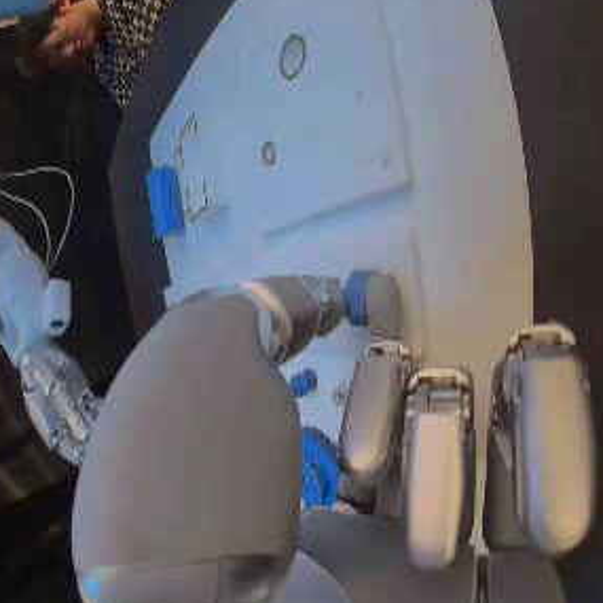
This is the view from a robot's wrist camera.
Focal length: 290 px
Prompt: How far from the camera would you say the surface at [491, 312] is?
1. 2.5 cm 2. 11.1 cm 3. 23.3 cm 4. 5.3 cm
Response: 2. 11.1 cm

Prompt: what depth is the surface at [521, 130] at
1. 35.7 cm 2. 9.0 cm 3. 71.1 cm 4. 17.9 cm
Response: 2. 9.0 cm

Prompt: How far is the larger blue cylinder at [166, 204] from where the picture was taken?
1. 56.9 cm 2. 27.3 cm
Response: 2. 27.3 cm

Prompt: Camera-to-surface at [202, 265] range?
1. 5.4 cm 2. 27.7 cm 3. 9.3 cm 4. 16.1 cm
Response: 2. 27.7 cm

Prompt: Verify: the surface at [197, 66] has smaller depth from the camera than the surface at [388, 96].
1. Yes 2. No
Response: 2. No

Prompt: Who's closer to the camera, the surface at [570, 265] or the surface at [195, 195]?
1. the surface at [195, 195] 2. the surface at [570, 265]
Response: 2. the surface at [570, 265]

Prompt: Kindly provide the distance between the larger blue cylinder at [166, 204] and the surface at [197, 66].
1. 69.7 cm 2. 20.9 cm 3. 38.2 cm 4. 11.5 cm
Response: 4. 11.5 cm

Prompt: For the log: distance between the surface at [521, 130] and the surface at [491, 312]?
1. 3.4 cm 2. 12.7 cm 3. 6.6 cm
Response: 3. 6.6 cm

